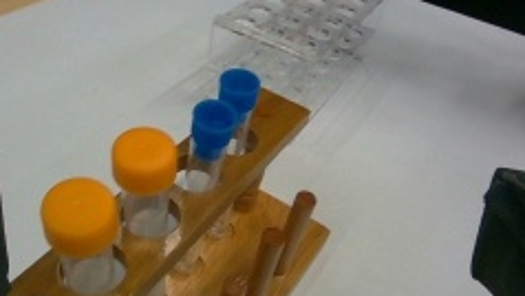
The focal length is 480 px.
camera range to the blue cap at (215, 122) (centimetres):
17.6
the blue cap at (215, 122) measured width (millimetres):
14
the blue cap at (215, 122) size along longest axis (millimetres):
21
